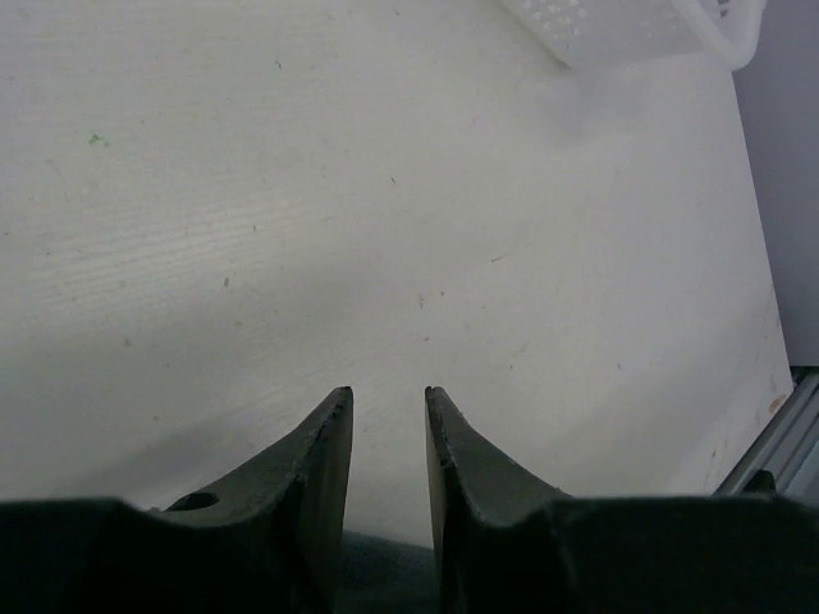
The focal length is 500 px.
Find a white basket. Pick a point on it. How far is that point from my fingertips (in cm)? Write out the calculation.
Where the fingertips would meet: pixel (390, 393), depth ≈ 14.8 cm
White basket: pixel (590, 32), depth ≈ 29.9 cm
Forward = object depth − fingertip depth = 29.9 − 14.8 = 15.1 cm
Right of the fingertips ≈ 11.3 cm
Down from the fingertips ≈ -19.3 cm
Distance = √(forward² + right² + down²) = √(15.1² + 11.3² + (-19.3)²) = 27.0 cm
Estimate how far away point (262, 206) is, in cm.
22.1
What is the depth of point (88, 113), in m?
0.184
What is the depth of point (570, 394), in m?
0.336
